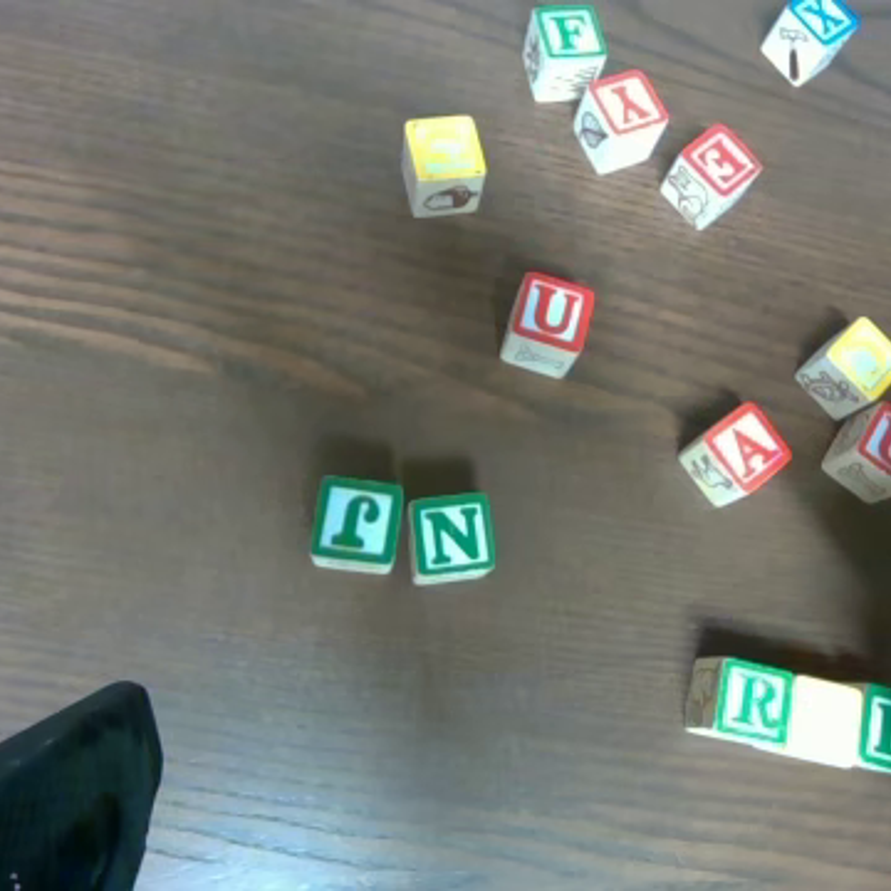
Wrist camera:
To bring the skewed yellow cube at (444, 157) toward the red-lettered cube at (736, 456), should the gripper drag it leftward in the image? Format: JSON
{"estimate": "no"}

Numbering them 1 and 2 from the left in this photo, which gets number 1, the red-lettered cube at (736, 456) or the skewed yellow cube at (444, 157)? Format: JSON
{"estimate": "the skewed yellow cube"}

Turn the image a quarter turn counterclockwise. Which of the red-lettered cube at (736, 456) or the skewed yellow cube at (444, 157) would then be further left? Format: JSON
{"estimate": "the skewed yellow cube"}

